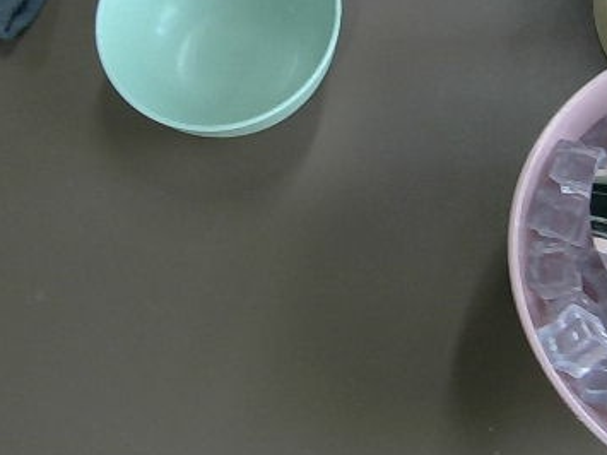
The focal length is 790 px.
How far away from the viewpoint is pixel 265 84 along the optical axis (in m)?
0.462

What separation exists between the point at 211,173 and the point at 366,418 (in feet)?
0.535

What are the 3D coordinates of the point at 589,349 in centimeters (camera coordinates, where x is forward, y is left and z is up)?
(35.1, -12.8, -5.5)

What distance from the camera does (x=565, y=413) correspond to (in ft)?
1.319

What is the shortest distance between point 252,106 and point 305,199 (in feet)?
0.205

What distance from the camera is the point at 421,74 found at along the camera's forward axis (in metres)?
0.457

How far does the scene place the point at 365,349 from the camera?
425mm

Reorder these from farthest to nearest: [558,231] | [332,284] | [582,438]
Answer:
[332,284] → [582,438] → [558,231]

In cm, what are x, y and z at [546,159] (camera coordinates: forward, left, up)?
(35.6, -11.1, 3.1)

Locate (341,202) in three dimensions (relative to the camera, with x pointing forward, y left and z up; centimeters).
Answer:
(44.6, -2.1, 1.4)

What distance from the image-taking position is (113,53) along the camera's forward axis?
436mm

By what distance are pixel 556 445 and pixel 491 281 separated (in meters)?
0.089

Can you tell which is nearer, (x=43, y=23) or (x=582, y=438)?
(x=582, y=438)

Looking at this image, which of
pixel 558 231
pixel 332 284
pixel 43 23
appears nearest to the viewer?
pixel 558 231

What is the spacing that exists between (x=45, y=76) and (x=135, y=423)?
0.217 metres

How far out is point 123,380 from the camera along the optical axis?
0.441m

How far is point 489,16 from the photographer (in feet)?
1.506

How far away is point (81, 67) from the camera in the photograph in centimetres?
49.1

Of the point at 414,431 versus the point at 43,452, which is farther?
the point at 43,452

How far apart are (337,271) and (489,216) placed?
0.089 metres

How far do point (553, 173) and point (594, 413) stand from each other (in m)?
0.110

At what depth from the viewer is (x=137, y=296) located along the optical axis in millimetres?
451

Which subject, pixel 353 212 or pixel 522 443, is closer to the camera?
pixel 522 443
